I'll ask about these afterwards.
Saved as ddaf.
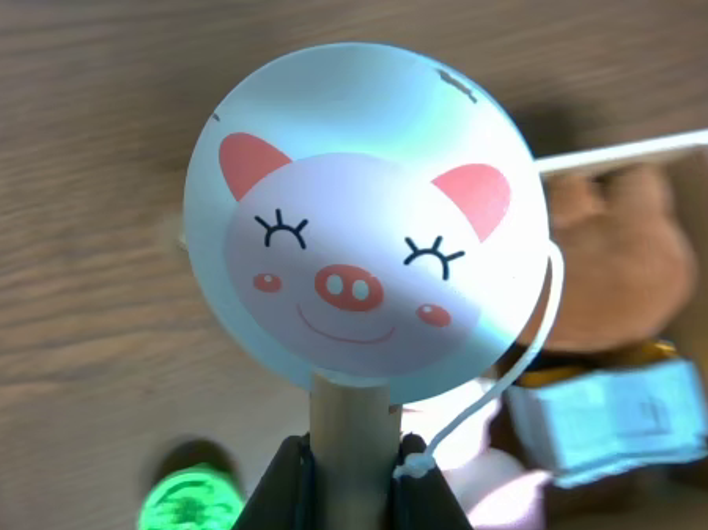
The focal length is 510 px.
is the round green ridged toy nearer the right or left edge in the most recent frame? left
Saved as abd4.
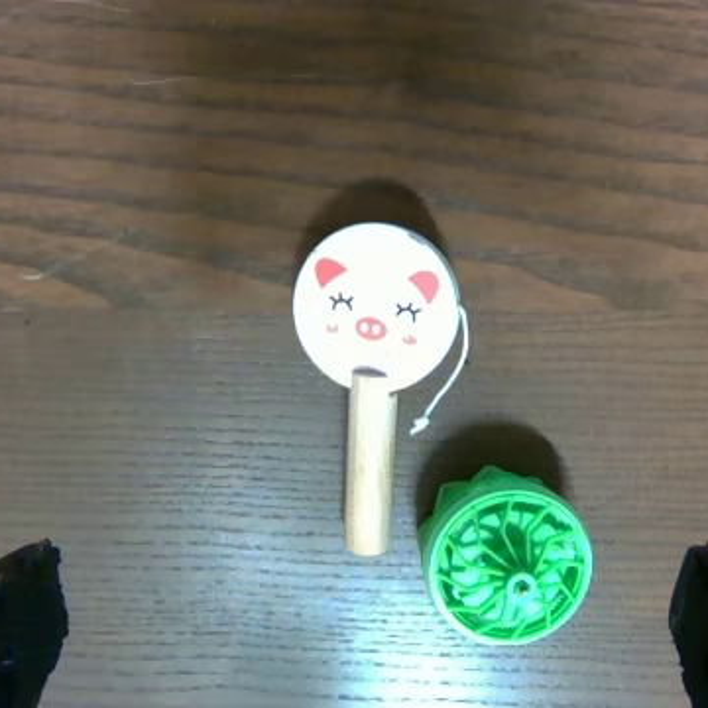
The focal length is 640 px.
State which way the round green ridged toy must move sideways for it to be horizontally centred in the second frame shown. left
